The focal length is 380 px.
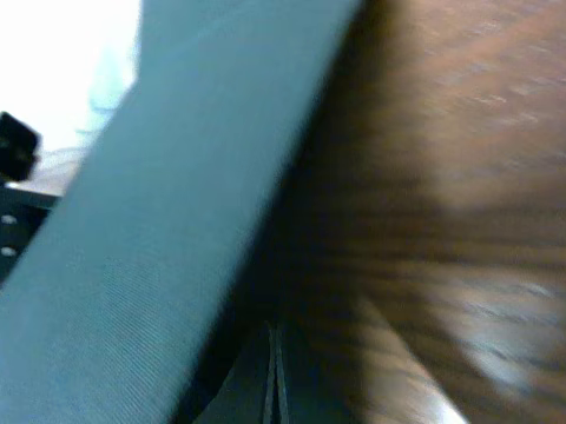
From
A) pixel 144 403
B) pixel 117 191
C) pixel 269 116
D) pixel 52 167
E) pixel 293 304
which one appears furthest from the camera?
pixel 52 167

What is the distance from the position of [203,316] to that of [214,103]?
0.084 m

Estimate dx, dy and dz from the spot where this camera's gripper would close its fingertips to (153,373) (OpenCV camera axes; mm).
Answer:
(-25, 1, -13)

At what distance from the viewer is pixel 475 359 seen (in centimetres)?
8.7

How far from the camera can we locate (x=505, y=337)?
3.26 inches

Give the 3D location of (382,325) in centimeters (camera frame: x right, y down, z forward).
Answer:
(2.7, 3.1, 10.6)

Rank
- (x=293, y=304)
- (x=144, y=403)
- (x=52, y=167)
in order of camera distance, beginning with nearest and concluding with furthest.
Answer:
(x=144, y=403)
(x=293, y=304)
(x=52, y=167)

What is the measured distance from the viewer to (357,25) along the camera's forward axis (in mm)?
118

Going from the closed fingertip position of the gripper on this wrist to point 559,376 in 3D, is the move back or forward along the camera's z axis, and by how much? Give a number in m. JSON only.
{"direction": "back", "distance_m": 0.019}

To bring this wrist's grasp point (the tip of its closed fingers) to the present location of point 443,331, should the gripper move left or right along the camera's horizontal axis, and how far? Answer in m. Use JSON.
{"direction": "right", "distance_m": 0.042}

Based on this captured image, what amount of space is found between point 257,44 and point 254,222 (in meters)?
0.081

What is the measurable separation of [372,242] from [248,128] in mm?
48

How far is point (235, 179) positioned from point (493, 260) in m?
0.064

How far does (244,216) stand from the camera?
9.1 centimetres

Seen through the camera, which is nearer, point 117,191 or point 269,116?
point 269,116

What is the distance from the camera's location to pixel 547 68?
0.079 m

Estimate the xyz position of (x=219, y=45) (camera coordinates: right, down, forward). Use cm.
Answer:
(-2.8, -7.3, 16.6)

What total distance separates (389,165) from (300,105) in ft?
0.098

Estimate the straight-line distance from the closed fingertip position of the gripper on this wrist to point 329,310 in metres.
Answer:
0.031

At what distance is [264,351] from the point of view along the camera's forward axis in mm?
77

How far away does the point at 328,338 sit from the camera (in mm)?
120

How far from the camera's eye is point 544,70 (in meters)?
0.080

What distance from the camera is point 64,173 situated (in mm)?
432

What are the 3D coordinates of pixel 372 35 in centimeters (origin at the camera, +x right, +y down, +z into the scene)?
(2.6, -5.2, 11.3)

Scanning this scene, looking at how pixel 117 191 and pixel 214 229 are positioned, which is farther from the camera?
pixel 117 191

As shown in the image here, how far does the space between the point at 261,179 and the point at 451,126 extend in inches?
1.89
